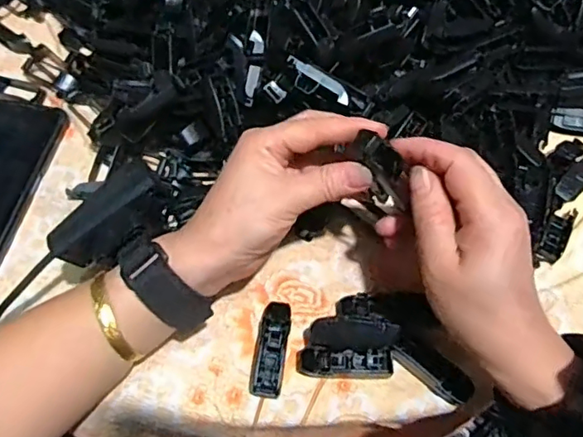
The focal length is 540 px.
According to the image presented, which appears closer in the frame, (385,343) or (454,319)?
(454,319)

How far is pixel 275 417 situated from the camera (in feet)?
1.097

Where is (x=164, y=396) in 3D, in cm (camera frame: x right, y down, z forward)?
(-7.8, 10.8, 34.0)

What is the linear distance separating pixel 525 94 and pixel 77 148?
0.352 meters

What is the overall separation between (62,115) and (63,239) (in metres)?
0.160

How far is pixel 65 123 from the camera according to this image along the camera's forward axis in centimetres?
42.5

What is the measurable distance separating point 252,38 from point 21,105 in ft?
0.676

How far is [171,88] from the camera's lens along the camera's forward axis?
379 millimetres

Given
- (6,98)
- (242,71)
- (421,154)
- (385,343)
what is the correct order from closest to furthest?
(421,154)
(385,343)
(242,71)
(6,98)

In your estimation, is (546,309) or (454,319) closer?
(454,319)

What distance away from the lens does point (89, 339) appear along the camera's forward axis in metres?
0.311

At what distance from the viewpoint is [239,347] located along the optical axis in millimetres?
352

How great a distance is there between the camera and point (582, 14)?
0.404 m

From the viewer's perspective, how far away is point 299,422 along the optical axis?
1.093 feet

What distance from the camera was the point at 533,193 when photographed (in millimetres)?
384

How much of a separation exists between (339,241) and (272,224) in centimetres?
10.5

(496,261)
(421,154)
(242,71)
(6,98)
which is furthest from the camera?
(6,98)

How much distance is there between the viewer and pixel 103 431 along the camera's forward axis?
36.2 centimetres

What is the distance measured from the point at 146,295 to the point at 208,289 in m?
0.033

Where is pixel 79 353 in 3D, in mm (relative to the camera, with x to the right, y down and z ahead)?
(-119, 75, 309)

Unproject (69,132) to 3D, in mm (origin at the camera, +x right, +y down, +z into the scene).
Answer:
(-179, -71, 430)

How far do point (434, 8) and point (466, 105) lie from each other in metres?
0.080

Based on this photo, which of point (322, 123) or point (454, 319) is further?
point (322, 123)
